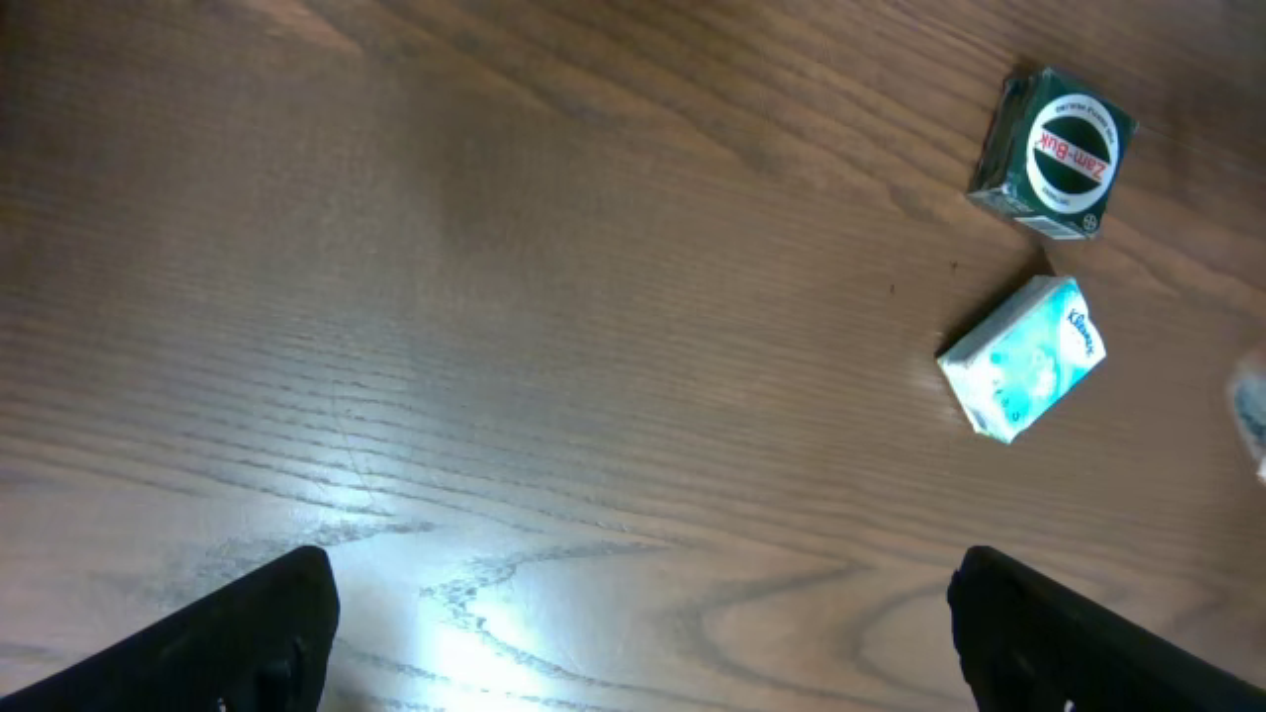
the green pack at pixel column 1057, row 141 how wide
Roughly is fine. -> 6 centimeters.
